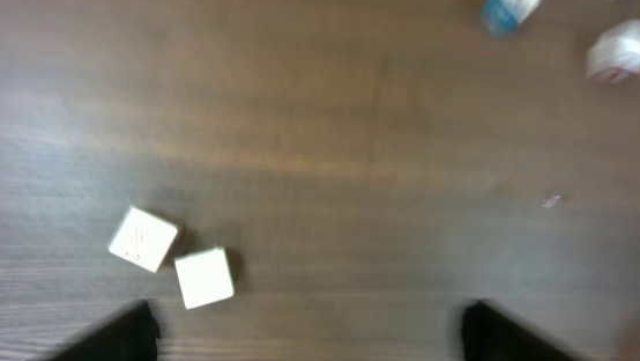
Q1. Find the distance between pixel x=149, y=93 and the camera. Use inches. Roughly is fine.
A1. 10 inches

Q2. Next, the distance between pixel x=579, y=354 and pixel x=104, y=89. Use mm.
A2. 431 millimetres

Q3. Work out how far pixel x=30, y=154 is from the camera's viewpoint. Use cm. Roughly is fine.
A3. 24 centimetres

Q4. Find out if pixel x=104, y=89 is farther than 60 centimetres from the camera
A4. no

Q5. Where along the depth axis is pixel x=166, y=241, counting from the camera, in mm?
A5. 225 millimetres

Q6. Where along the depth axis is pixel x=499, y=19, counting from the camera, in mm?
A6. 322 millimetres

